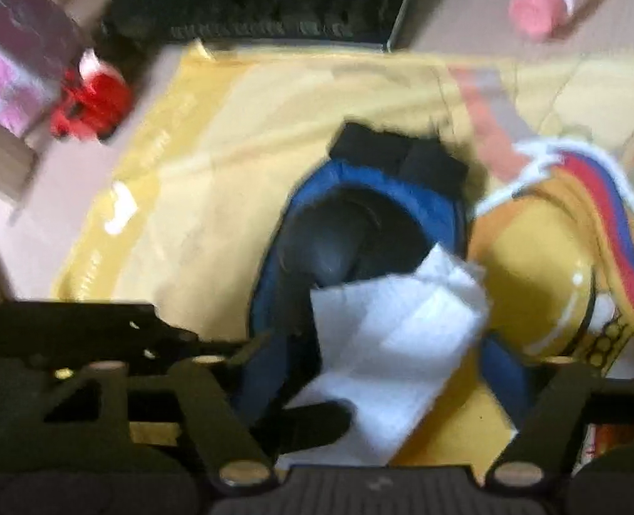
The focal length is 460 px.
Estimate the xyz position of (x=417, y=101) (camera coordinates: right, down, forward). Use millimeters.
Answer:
(52, -82, 232)

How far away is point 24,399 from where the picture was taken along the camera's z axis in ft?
0.444

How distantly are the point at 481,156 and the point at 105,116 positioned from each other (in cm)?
33.2

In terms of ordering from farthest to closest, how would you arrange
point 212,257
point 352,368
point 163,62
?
point 163,62
point 212,257
point 352,368

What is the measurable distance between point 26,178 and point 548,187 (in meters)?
0.539

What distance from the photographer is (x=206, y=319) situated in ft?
0.844

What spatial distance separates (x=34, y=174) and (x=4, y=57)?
14.9 centimetres

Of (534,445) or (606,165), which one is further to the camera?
(606,165)

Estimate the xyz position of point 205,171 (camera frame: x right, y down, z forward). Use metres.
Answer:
(-0.074, -0.055, 0.298)

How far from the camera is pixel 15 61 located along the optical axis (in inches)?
17.33

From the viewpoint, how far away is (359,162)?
0.697ft

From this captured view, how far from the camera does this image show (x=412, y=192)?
20.3 cm

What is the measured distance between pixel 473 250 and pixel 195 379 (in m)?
0.146

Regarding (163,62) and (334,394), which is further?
(163,62)

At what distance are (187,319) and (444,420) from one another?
0.156 m

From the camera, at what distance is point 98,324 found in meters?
0.180

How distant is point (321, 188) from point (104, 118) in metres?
0.267

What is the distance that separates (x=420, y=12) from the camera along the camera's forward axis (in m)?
0.270

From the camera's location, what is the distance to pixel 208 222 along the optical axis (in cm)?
28.3

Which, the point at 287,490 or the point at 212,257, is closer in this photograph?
the point at 287,490

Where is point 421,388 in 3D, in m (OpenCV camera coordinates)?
(0.035, 0.046, 0.155)

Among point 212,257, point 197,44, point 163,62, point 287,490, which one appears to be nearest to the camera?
point 287,490

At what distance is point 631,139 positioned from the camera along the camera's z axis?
0.575 feet
